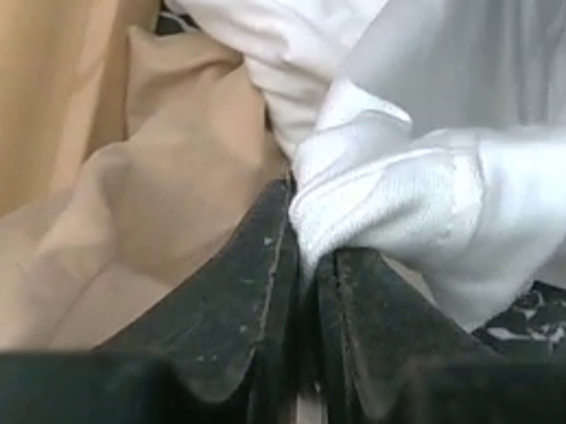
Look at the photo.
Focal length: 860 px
<question>Quick one: depth of the surface at (x=103, y=250)?</question>
<answer>approx. 29.5 cm</answer>
<question>how far the surface at (x=217, y=57) from the surface at (x=103, y=250)</question>
<answer>approx. 19.4 cm</answer>
<question>How far into the scene is the surface at (x=60, y=99), counting from the camera?</question>
<answer>approx. 50.6 cm</answer>
<question>Figure out whether the surface at (x=217, y=57) or the surface at (x=88, y=210) is nearer the camera.</question>
<answer>the surface at (x=88, y=210)</answer>
